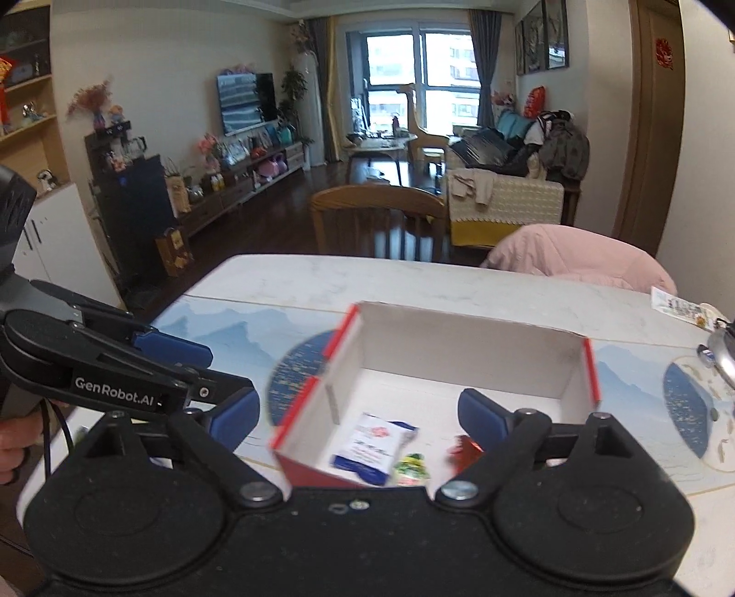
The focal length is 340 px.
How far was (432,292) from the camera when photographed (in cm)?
59.5

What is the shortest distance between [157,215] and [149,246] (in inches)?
9.13

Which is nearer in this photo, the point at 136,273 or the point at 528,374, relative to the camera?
the point at 528,374

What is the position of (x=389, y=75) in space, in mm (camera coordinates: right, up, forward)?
(402, 3350, 3984)

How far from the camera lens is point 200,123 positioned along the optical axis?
2715 mm

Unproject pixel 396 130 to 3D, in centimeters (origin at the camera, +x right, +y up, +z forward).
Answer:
(43.7, 222.7, 375.5)

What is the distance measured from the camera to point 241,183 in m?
3.06

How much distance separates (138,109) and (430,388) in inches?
118.27

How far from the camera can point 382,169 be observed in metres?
3.97

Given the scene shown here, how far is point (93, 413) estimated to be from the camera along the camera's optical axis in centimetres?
40.1

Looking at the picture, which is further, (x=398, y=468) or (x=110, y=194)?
(x=110, y=194)

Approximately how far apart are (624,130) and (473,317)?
2041 millimetres

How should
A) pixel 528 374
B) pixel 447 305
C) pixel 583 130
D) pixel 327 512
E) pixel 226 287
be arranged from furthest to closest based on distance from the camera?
pixel 583 130 > pixel 226 287 > pixel 447 305 > pixel 528 374 > pixel 327 512

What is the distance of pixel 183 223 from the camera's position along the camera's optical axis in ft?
7.74

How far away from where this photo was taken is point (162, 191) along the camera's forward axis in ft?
6.88

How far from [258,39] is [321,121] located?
1.55 meters

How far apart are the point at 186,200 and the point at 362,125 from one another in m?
3.11

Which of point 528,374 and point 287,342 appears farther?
point 287,342

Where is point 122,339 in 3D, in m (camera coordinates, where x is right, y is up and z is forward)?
(-0.147, -0.016, 0.174)

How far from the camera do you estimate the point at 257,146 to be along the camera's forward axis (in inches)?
141.50

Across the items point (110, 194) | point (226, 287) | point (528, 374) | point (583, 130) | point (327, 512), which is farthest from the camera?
point (110, 194)

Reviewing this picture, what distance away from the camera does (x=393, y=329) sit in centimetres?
40.4

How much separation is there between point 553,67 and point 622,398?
272.1 cm
